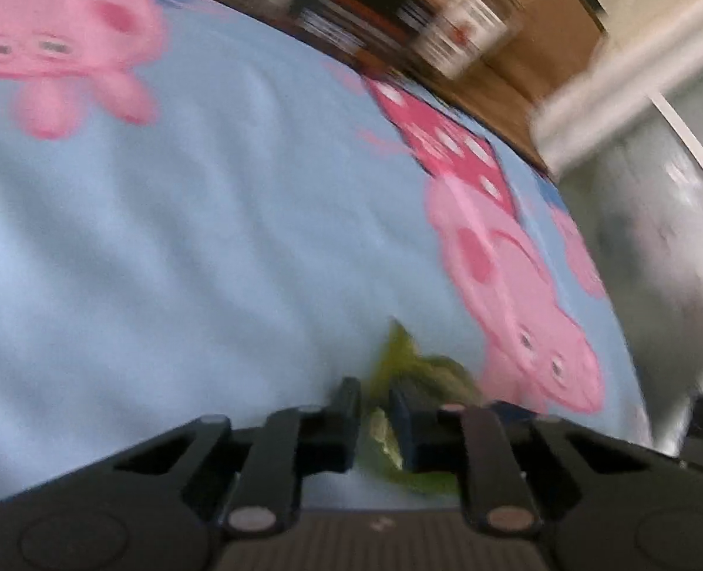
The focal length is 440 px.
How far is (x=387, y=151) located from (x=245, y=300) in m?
0.175

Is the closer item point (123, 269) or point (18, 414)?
point (18, 414)

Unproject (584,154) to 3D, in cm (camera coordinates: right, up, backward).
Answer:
(40.4, 23.1, -66.3)

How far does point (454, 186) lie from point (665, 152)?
1.628 ft

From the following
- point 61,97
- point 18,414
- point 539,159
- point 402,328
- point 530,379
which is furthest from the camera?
point 539,159

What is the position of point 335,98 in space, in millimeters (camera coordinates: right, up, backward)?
(-12, 129, -283)

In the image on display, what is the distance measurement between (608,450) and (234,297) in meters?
0.126

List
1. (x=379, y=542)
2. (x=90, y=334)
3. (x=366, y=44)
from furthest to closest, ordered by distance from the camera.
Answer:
(x=366, y=44) → (x=90, y=334) → (x=379, y=542)

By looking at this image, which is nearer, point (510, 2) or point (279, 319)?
point (279, 319)

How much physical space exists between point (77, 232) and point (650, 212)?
722mm

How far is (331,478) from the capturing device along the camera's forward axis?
0.461 feet

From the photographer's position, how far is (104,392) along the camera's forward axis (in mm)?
106

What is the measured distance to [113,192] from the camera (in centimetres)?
13.7

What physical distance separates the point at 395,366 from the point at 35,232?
15.0cm

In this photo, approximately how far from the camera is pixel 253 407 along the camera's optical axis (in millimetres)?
137

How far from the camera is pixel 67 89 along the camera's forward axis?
0.140 metres

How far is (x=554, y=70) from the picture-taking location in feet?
1.993

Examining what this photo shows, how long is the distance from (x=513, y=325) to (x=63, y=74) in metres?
0.300

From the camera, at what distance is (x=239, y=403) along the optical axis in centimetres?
13.4

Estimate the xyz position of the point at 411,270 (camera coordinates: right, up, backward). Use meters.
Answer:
(0.032, 0.008, -0.234)

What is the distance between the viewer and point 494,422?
9.1 cm

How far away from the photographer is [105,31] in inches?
6.66

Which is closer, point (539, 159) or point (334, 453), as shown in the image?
point (334, 453)
